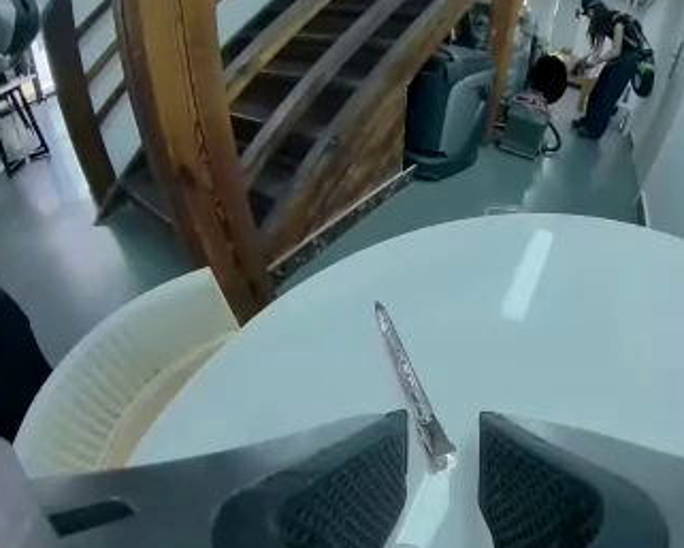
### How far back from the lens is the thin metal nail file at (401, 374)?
14.5 centimeters.

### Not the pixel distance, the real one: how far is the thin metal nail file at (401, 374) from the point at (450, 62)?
168.1 centimeters.

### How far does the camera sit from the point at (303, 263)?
134.5 centimeters.

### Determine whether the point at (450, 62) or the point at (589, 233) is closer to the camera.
The point at (589, 233).

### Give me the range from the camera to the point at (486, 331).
15.5 centimeters.

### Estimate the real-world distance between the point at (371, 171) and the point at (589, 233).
135.1 centimeters.

